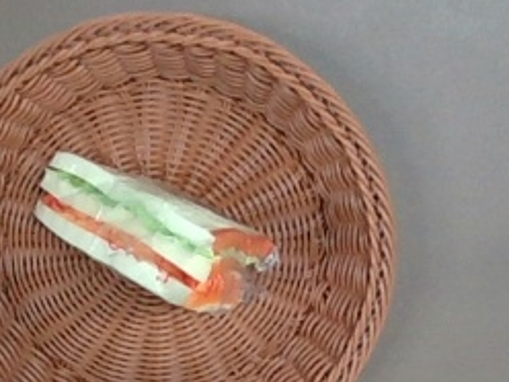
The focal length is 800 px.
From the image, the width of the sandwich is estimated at 0.053 m.
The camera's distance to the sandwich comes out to 0.444 m.
